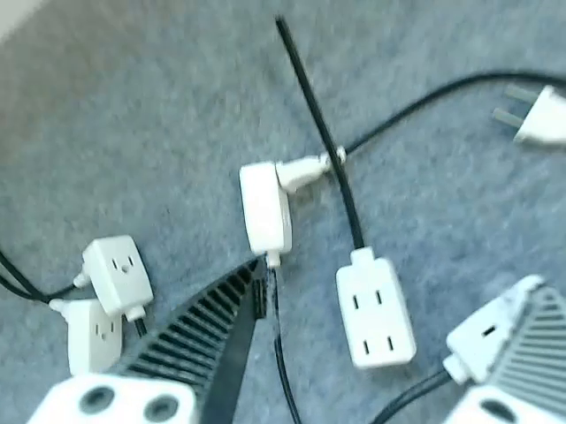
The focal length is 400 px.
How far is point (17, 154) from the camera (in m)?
0.40
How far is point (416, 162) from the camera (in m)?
0.23
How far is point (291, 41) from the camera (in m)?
0.27
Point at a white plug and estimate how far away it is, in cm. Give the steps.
Location: (376, 320)
Edges: (360, 249), (386, 365)
Size in the image = √((386 − 360)² + (365 − 249)²) = 119 px
Actual size ≈ 6.0 cm
Distance = focal length × actual size / size in the image = 400 × 6.0 / 119 = 20.2 cm
